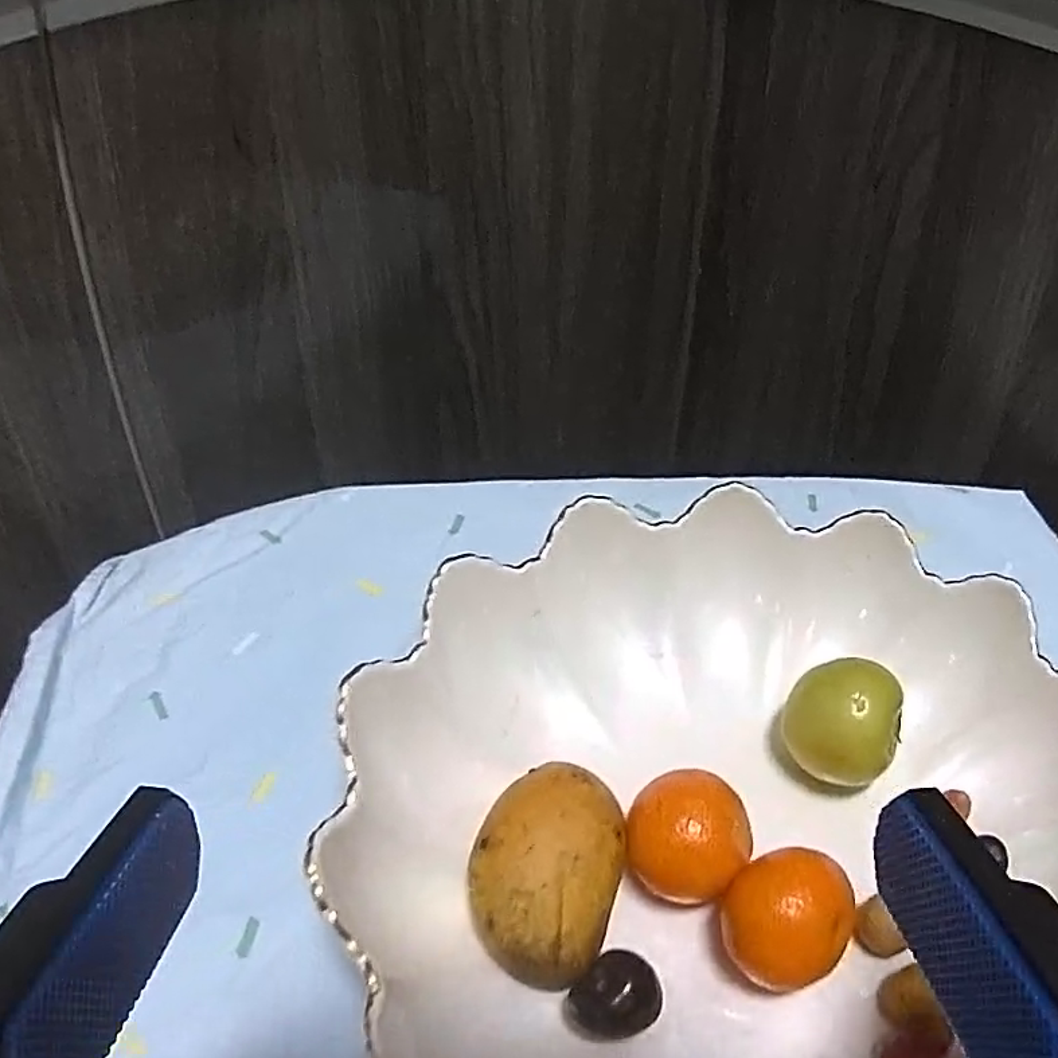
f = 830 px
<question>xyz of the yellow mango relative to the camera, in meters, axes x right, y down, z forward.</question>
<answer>(0.003, 0.097, 0.240)</answer>
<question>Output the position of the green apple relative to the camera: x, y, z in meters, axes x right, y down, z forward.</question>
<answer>(0.108, 0.058, 0.278)</answer>
